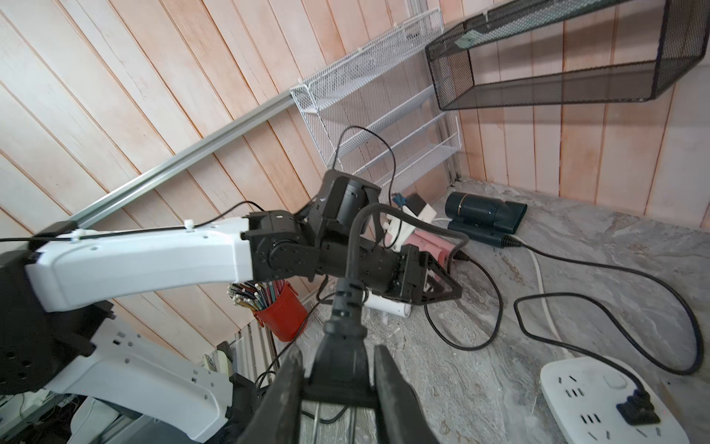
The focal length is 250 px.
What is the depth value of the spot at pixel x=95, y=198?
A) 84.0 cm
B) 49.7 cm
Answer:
B) 49.7 cm
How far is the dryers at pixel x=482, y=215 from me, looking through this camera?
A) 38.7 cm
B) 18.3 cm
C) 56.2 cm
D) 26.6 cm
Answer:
C) 56.2 cm
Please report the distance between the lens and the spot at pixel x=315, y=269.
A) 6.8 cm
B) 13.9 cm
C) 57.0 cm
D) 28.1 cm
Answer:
D) 28.1 cm
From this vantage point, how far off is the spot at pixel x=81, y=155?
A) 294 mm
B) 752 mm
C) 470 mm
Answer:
C) 470 mm
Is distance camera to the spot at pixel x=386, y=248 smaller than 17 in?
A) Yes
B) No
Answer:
A) Yes
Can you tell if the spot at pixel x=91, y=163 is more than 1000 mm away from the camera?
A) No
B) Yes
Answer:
A) No
